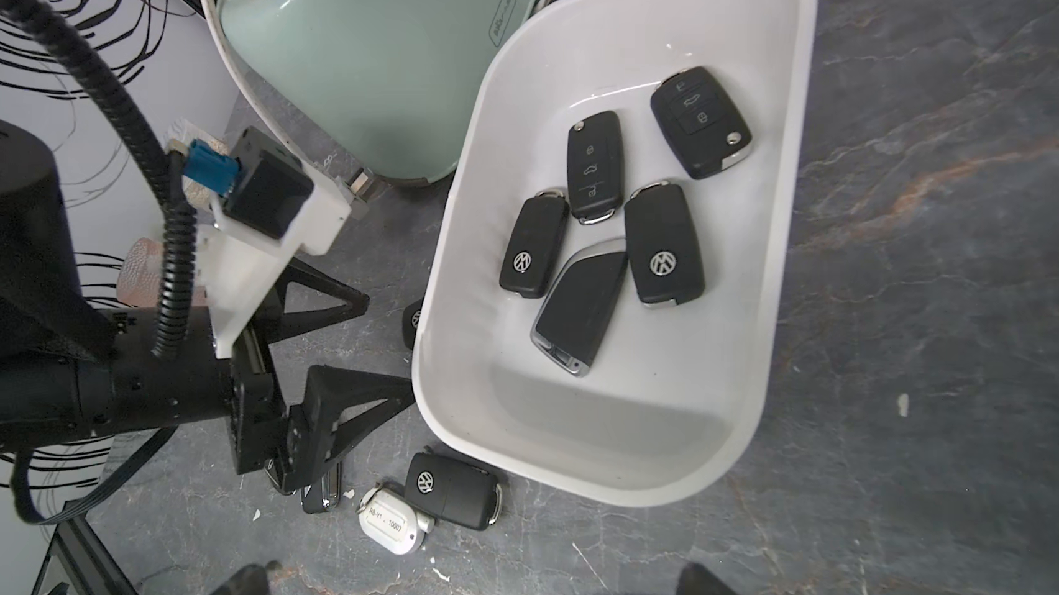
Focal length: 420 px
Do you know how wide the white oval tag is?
Approximately 3.3 cm.

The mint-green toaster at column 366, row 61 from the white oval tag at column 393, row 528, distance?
Approximately 27.3 cm.

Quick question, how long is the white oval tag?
Approximately 5.0 cm.

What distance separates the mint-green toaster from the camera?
Approximately 24.9 cm.

